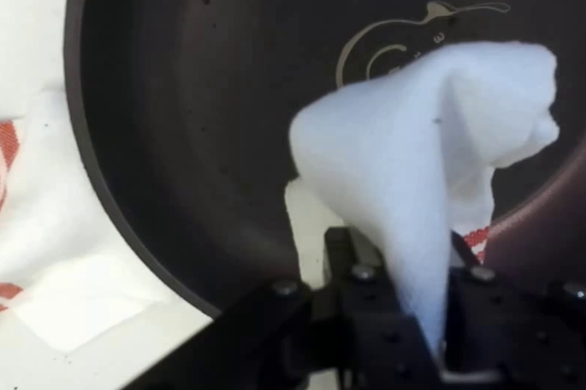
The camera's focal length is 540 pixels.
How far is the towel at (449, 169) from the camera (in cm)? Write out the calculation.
Actual size ~ 6.0 cm
Opposite edges: (365, 234), (556, 88)
Size in pixels = sqrt((556 - 365)**2 + (234 - 88)**2) = 240 px
Depth = focal length * actual size / size in pixels = 540 * 6.0 / 240 = 13.5 cm
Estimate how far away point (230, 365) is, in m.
0.09
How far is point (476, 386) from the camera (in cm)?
9.6
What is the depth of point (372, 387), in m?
0.09
